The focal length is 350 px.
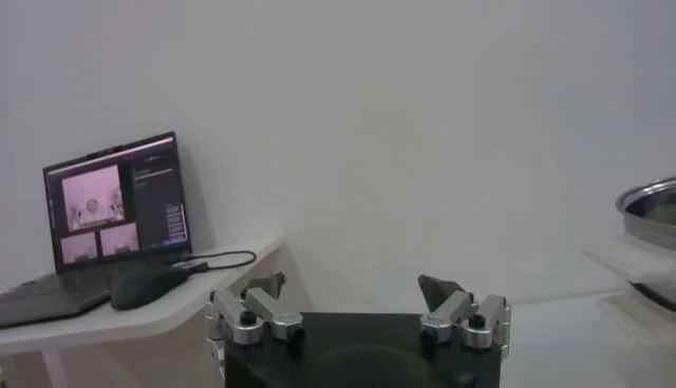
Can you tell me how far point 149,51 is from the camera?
0.75 m

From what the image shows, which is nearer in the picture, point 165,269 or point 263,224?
point 165,269

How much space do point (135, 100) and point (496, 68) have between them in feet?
2.43

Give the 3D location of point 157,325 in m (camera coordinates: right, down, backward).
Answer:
(-0.198, 0.138, -0.380)

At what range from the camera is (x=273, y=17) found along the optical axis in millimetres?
679

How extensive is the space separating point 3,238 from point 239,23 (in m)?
0.81

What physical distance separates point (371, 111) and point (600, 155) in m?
0.39

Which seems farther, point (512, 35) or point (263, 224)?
point (263, 224)

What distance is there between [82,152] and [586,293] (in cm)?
107.9

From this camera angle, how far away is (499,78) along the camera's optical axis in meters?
0.60

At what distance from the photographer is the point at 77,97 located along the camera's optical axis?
0.80 m

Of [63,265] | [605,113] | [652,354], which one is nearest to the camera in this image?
[652,354]

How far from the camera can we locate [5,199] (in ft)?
2.83

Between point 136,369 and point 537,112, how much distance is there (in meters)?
1.00

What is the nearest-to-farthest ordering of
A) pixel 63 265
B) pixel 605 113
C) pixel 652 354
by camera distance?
pixel 652 354
pixel 605 113
pixel 63 265

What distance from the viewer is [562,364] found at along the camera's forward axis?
1.469 feet

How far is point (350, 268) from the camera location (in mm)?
682

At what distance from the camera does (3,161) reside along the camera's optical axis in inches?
33.62

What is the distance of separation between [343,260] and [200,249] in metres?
0.32

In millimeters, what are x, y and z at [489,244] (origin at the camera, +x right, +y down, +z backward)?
(271, 79, -623)

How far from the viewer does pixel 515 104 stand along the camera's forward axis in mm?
598

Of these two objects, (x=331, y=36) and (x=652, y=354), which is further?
(x=331, y=36)

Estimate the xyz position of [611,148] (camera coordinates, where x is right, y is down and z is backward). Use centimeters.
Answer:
(45.2, -8.6, -57.2)
